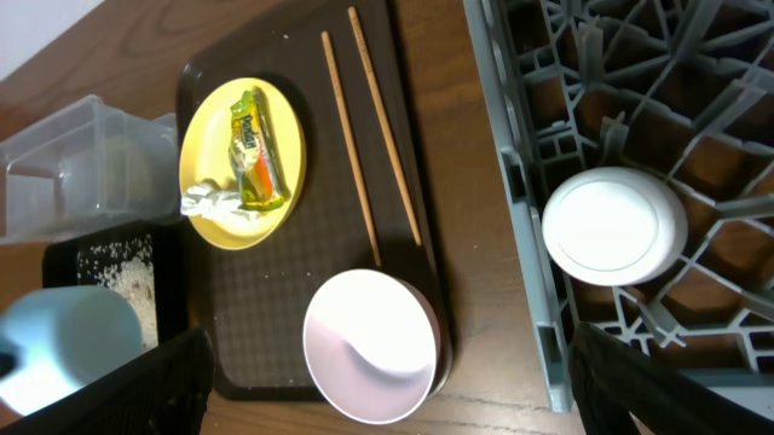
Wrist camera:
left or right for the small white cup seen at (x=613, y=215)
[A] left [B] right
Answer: B
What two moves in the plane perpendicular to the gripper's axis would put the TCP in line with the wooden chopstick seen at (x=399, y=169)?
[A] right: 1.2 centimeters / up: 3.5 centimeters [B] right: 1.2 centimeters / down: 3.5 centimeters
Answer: B
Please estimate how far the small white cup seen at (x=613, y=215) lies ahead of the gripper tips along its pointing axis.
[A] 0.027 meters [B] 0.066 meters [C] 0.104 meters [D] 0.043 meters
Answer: C
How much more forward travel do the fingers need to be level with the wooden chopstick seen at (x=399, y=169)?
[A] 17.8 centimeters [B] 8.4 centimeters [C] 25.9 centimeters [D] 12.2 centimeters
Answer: C
